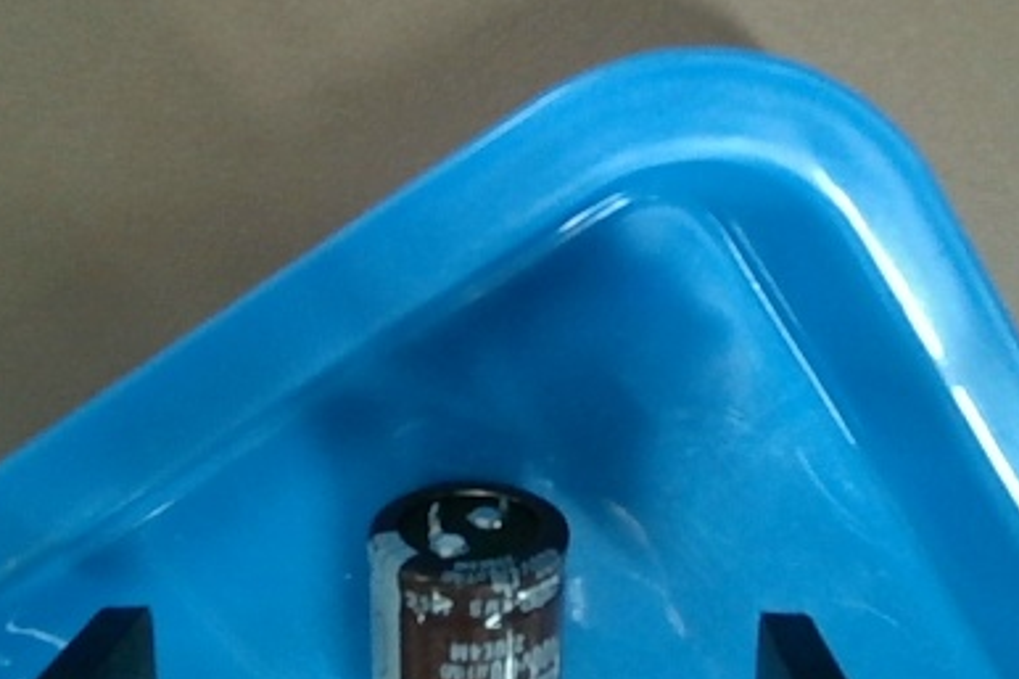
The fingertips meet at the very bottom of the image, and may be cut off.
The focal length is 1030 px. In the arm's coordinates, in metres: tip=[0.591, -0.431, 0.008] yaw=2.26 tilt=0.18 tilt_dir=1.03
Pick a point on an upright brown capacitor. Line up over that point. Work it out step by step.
Upright brown capacitor: pixel (471, 653)
Where the gripper would land: (456, 668)
Offset right in the picture ≈ 0.003 m
Offset up in the picture ≈ 0.014 m
Picture right, in the arm's axes = (cos(yaw), sin(yaw)) = (cos(2.26), sin(2.26)) = (-0.636, 0.772)
Picture up, in the arm's axes = (-sin(yaw), cos(yaw)) = (-0.772, -0.636)
Move = offset right × picture right + offset up × picture up = 0.003 × (-0.636, 0.772) + 0.014 × (-0.772, -0.636) = (-0.013, -0.007) m
Goal = tip + move = (0.591, -0.431) + (-0.013, -0.007) = (0.578, -0.438) m
Distance to move = √((-0.013)² + (-0.007)²) = 0.015 m
Lined up already (within 0.02 m)? 0.015 < 0.02, so yes
